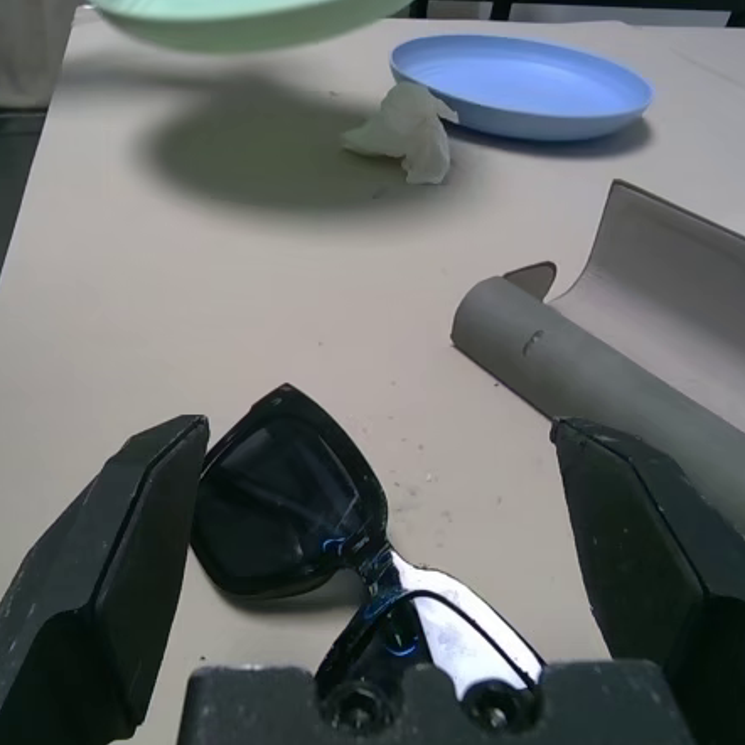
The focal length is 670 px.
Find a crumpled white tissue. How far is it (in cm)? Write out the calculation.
Position in the image: (400, 123)
Edges: (393, 157), (428, 92)
Size in the image = sqrt((428 - 393)^2 + (157 - 92)^2) = 74 px
Physical size: about 4.0 cm
Distance = focal length * physical size / size in the image = 670 * 4.0 / 74 = 36.2 cm
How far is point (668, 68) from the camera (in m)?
0.620
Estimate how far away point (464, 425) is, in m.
0.229
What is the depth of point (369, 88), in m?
0.502
